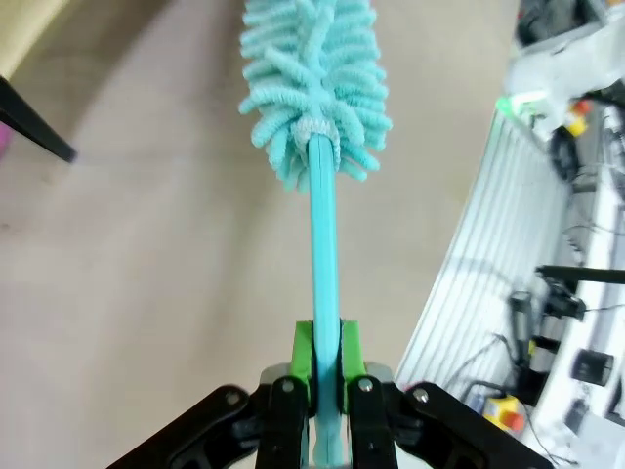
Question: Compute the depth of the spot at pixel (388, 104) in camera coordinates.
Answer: Its depth is about 37.2 cm.

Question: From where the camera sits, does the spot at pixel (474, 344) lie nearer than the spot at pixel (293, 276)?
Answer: nope

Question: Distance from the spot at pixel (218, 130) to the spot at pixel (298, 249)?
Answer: 13.3 cm or so.

